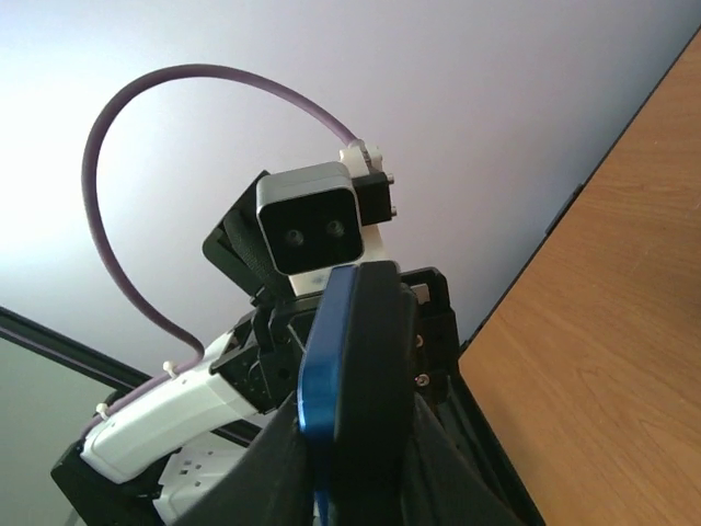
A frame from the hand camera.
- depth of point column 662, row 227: 16.5 in
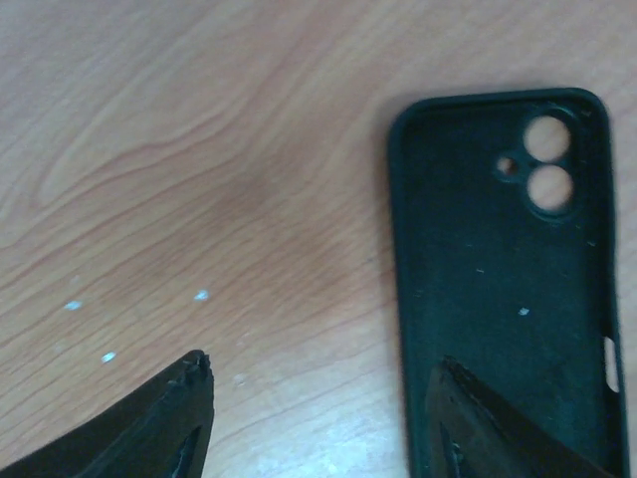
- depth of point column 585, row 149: 5.5 in
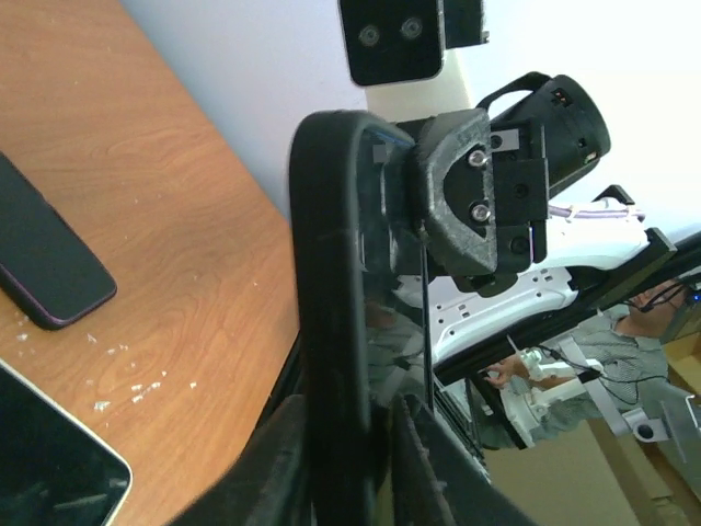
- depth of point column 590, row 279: 18.6 in
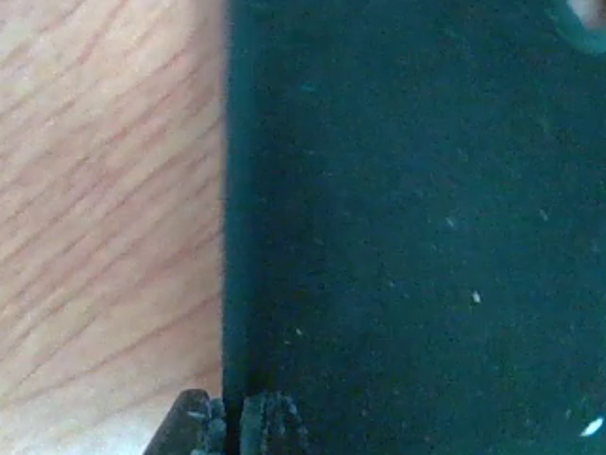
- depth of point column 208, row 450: 3.0 in
